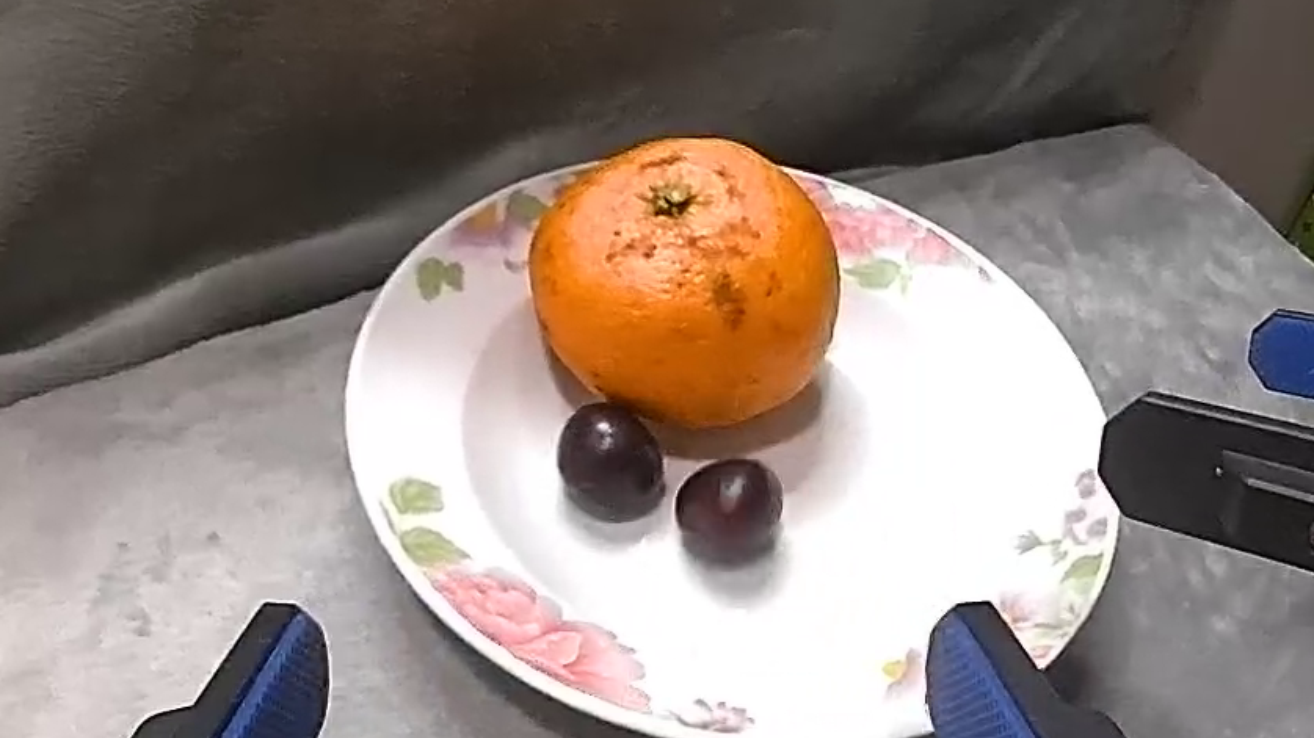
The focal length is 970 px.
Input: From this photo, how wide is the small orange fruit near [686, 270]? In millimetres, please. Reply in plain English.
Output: Side to side, the width of the small orange fruit near [686, 270] is about 69 mm.
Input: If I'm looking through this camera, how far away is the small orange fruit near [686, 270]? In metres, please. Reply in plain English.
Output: The range from the camera to the small orange fruit near [686, 270] is 0.203 m.
